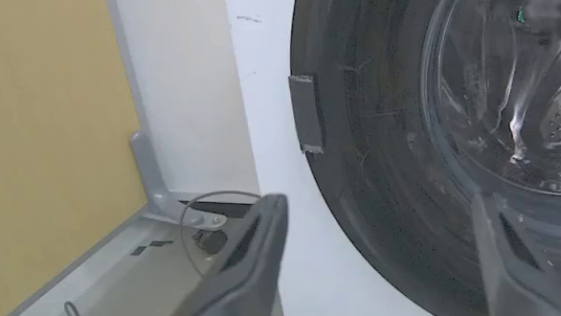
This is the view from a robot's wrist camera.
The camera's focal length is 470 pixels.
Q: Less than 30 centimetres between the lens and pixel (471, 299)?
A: no
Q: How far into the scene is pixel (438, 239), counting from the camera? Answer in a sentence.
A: It's 39.1 centimetres away.
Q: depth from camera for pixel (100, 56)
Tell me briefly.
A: 104.5 centimetres or so.
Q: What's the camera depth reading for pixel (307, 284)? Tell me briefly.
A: About 49.6 centimetres from the camera.
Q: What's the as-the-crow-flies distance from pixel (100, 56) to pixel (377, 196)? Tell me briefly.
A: Best guess: 81.7 centimetres.
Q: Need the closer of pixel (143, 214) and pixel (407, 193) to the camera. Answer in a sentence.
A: Pixel (407, 193) sits closer.
